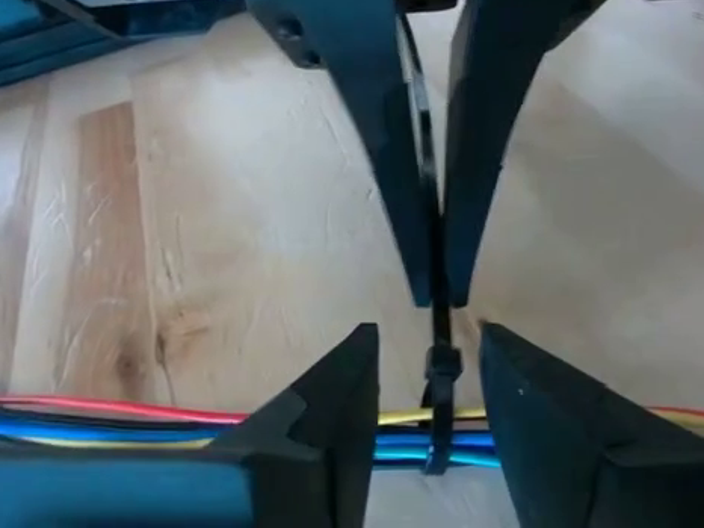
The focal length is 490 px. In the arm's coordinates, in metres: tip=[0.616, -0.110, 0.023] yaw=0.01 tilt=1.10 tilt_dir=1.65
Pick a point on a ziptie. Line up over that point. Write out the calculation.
Ziptie: at (434, 380)
Going straight down, the gripper lands at: (427, 354)
Gap right in the picture ≈ 0.001 m
Gap up in the picture ≈ -0.005 m
Picture right, in the arm's axes = (cos(yaw), sin(yaw)) = (cos(0.01), sin(0.01)) = (1.000, 0.010)
Picture up, in the arm's axes = (-sin(yaw), cos(yaw)) = (-0.010, 1.000)
Move = gap right · picture right + gap up · picture up = 0.001 · (1.000, 0.010) + (-0.005) · (-0.010, 1.000) = (0.001, -0.005) m
Target = tip + move = (0.616, -0.110) + (0.001, -0.005) = (0.617, -0.115) m
Length of the move = √(0.001² + (-0.005)²) = 0.005 m
Lined up already (within 0.02 m)? 0.005 < 0.02, so yes
